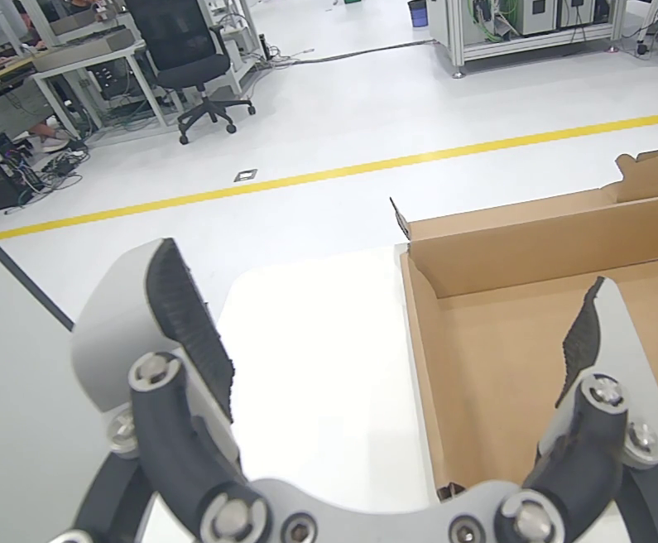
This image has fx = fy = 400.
Question: Report the depth value at the spot at column 40, row 249.
Answer: approximately 8 feet

Question: What's the distance to the spot at column 406, row 69 from the camera position?
Answer: approximately 10 feet

Question: Now determine: the spot at column 507, row 420 or the spot at column 407, row 156, which is farther from the camera?
Answer: the spot at column 407, row 156

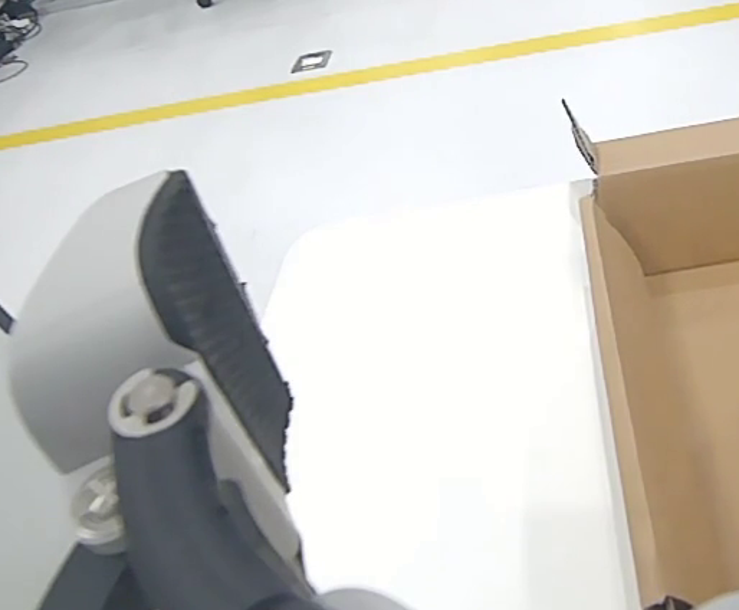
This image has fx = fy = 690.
Question: Report the depth value at the spot at column 621, row 9.
Answer: approximately 6 feet

Question: What's the distance to the spot at column 613, row 123 from the camera position?
Answer: approximately 5 feet

Question: Now determine: the spot at column 164, row 85 or the spot at column 506, row 541, which is farther from the camera?
Answer: the spot at column 164, row 85

